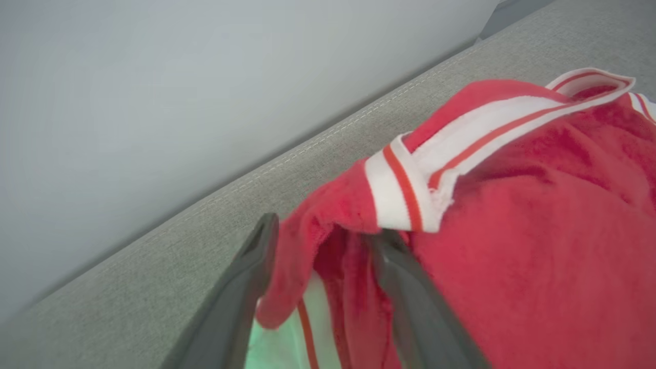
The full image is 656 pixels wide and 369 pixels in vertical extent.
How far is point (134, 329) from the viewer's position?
5.37 inches

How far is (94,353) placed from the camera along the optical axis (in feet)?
0.429

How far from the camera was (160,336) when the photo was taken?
13.3 centimetres

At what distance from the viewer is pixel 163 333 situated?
0.441ft

